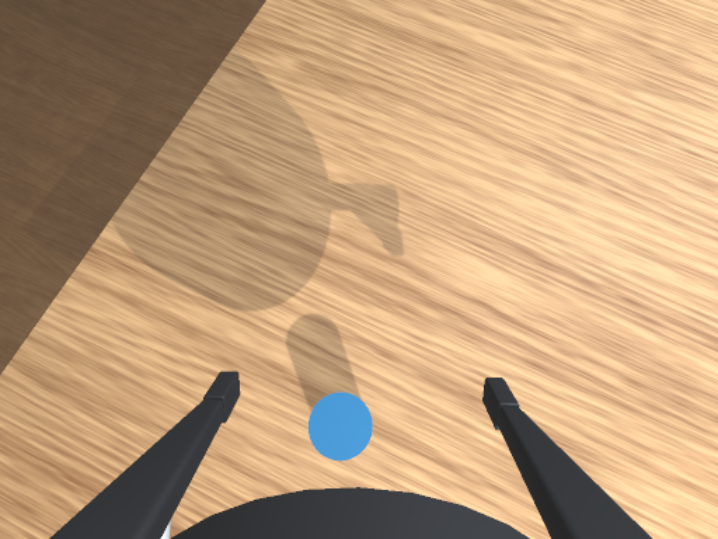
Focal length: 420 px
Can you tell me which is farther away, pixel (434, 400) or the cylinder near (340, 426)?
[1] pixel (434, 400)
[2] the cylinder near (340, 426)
1
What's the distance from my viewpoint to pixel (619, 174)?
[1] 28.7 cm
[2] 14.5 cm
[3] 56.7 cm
1
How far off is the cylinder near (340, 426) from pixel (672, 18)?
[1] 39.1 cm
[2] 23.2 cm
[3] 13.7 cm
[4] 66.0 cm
1
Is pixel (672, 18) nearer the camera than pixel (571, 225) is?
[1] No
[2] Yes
1
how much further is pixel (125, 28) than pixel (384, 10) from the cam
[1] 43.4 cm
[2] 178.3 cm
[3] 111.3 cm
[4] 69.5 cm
3
